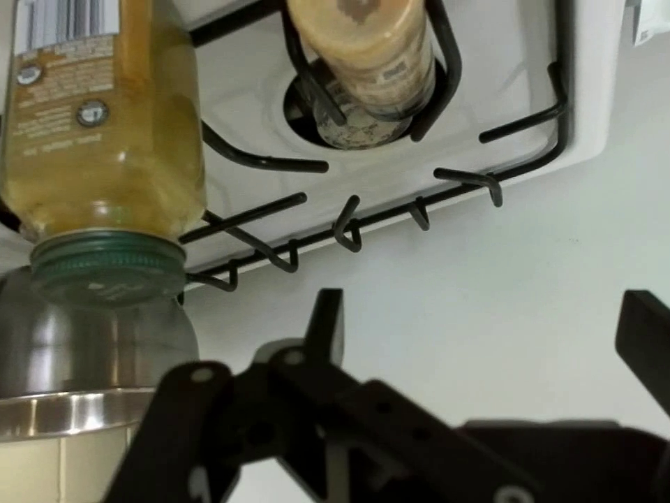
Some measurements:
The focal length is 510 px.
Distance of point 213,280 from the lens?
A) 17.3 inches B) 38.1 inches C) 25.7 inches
A
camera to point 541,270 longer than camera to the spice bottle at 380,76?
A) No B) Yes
B
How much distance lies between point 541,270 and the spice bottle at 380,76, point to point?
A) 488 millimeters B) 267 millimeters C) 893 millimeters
B
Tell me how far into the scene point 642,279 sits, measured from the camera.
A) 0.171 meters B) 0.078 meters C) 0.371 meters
C
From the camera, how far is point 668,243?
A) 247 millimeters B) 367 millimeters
B
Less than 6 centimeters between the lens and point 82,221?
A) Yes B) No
B
